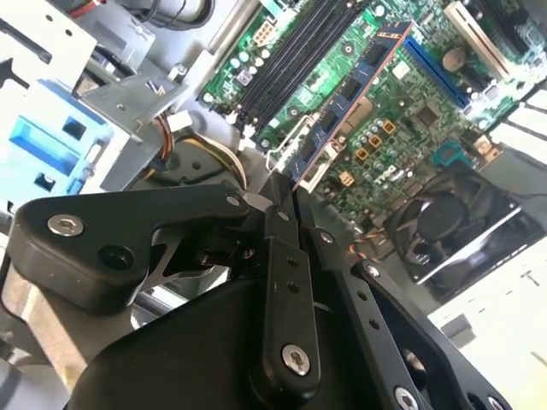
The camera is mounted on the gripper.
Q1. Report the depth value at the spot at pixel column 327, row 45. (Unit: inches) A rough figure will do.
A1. 12 in

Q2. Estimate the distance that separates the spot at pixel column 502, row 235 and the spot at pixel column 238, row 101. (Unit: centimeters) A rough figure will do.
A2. 25 cm

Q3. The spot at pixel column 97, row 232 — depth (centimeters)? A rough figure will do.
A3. 7 cm

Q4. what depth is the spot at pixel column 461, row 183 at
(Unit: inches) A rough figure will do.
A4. 11 in

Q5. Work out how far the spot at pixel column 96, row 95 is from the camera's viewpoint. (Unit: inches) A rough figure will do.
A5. 8 in

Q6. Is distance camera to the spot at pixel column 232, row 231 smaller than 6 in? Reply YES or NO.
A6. YES

